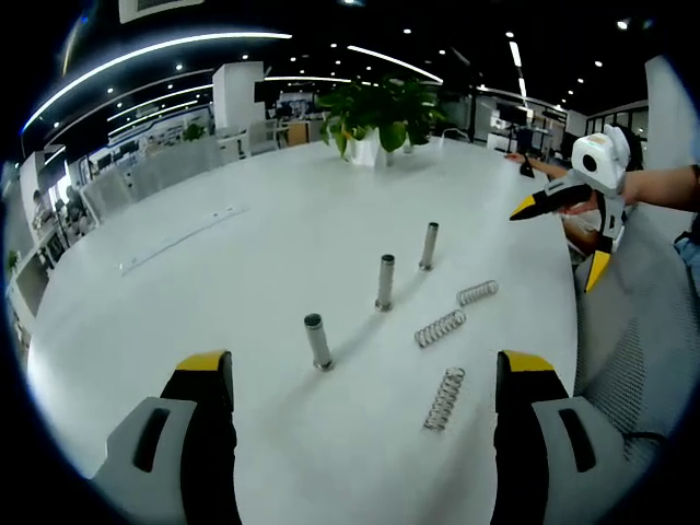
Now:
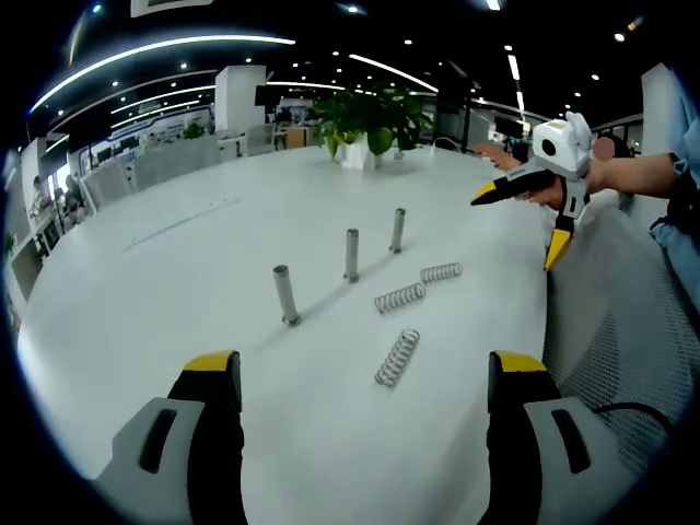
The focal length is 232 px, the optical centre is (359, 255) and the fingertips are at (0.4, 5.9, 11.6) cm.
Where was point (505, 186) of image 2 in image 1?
[544, 201]
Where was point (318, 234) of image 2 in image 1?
[338, 249]
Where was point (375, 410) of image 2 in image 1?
[426, 457]
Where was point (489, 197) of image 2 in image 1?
[528, 212]
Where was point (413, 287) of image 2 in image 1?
[452, 314]
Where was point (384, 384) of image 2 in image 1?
[434, 430]
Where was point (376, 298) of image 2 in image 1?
[416, 332]
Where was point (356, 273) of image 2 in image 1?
[388, 301]
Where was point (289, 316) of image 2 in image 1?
[321, 360]
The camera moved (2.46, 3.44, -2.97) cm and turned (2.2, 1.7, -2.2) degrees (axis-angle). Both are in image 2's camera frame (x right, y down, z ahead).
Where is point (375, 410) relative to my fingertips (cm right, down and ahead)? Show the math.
In image 1: (426, 457)
Lens distortion: too large to triangulate
Depth ≈ 13.4 cm
Right of the camera ≈ 1.1 cm
Down from the camera ≈ 10.8 cm
From the fingertips = (right, down, depth) - fingertips = (1.1, 10.8, 13.4) - (0.4, 5.9, 11.6) = (0.7, 4.9, 1.8) cm
Between the fingers? no
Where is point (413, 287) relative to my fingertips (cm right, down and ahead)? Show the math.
In image 1: (452, 314)
Lens distortion: too large to triangulate
Depth ≈ 23.3 cm
Right of the camera ≈ 5.6 cm
Down from the camera ≈ 3.3 cm
From the fingertips = (right, down, depth) - fingertips = (5.6, 3.3, 23.3) - (0.4, 5.9, 11.6) = (5.2, -2.6, 11.7) cm
Between the fingers? no
